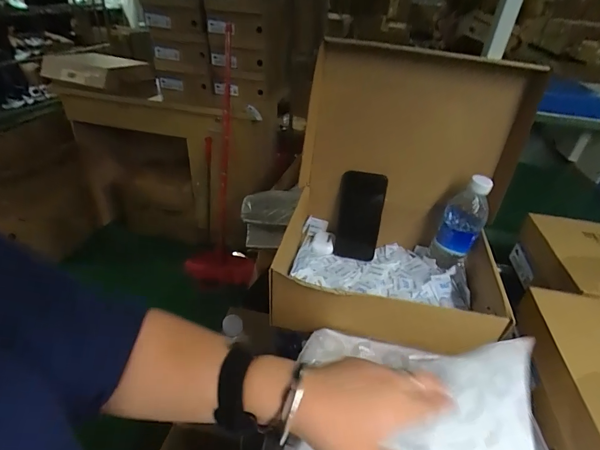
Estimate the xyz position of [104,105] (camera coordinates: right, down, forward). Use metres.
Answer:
(-0.623, -0.382, 1.125)

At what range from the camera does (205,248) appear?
158.5 cm

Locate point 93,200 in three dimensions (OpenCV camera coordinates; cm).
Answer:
(-81.5, -9.7, 139.5)

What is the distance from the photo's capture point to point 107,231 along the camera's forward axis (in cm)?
150.7

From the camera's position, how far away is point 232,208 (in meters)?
1.46

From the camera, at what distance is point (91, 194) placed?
137.9 centimetres

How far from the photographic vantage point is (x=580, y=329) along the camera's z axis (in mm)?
453

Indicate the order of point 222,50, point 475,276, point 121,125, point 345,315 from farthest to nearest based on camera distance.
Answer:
point 121,125
point 222,50
point 475,276
point 345,315

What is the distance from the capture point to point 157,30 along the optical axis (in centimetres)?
92.0

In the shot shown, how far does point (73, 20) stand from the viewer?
4.946ft

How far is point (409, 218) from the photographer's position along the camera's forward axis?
65.2cm

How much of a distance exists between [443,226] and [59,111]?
1347 millimetres

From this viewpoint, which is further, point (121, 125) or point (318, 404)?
point (121, 125)

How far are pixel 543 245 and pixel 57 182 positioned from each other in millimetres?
1537

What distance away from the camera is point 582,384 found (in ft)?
1.29

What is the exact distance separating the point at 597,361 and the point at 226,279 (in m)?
1.23

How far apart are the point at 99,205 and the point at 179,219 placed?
0.31 meters

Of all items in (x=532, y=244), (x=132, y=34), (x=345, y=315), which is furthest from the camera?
(x=132, y=34)

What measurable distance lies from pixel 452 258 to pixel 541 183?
29.77 inches

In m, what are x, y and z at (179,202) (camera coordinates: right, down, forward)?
(-0.496, -0.091, 1.450)

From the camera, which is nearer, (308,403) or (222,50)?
(308,403)

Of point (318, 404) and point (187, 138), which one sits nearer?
point (318, 404)

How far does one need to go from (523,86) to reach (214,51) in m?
0.78
